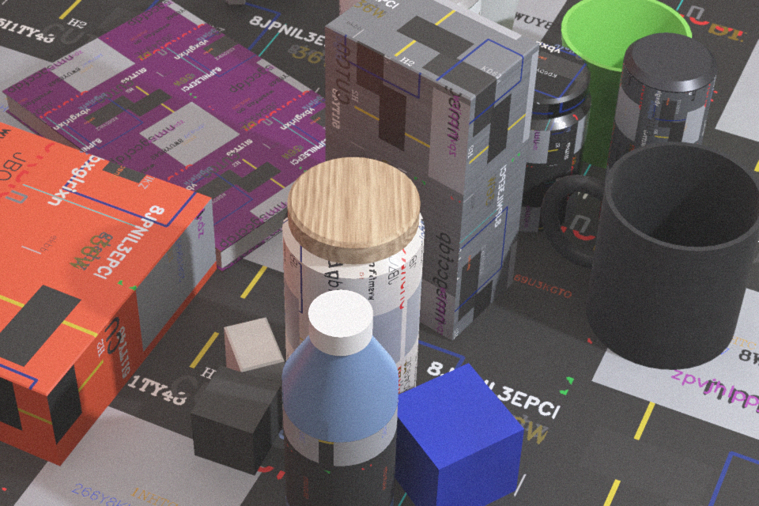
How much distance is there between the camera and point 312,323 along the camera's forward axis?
0.75 m

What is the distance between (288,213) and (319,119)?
0.26 m

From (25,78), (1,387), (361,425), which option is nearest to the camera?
(361,425)

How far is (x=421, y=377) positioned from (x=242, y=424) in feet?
0.40

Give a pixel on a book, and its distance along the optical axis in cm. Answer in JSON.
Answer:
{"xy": [184, 118], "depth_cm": 105.4}

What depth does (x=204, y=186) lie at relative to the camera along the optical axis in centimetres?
100.7

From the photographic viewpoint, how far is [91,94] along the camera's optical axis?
1069 mm

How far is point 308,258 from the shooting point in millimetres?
798

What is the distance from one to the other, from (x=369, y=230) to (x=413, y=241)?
1.17 inches

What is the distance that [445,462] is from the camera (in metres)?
0.82

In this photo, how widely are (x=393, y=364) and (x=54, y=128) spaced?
36.1cm

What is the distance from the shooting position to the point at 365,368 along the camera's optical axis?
76.3 cm

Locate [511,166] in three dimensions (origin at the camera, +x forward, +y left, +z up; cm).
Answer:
(89.6, -7.3, 4.8)

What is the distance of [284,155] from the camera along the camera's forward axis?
3.379ft

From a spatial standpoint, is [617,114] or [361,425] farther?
[617,114]

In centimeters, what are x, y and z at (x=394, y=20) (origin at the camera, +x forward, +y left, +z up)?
(86.1, -0.8, 12.3)

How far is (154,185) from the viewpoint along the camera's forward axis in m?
0.95
